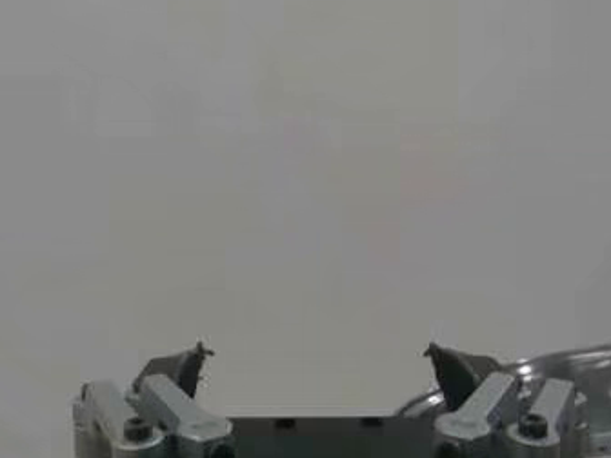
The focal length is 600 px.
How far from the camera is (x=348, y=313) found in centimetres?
73.8

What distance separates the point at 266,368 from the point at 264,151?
0.259 meters

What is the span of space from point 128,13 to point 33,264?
306 millimetres

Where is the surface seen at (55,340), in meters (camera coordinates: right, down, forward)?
(-0.287, 0.128, 0.676)

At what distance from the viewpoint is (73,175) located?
0.675 meters

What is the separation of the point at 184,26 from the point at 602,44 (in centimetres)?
55.4

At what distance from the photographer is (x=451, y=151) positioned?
0.767 m

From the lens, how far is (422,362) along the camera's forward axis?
2.451 ft

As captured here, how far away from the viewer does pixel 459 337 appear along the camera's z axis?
2.482 feet

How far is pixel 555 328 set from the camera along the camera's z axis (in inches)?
30.51

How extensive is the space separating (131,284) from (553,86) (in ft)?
1.953

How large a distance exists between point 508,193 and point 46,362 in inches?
23.74

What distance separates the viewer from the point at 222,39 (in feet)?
2.298

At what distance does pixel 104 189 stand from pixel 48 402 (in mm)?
251

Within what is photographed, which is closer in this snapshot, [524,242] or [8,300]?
[8,300]

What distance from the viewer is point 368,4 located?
2.403 feet

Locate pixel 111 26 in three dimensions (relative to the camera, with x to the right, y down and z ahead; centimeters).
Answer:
(-22.2, -23.2, 67.3)

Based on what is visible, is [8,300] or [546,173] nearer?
[8,300]

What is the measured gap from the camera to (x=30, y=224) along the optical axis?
26.31 inches

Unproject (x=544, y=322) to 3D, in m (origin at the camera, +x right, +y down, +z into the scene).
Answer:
(0.305, 0.119, 0.774)

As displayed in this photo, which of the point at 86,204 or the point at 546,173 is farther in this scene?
the point at 546,173
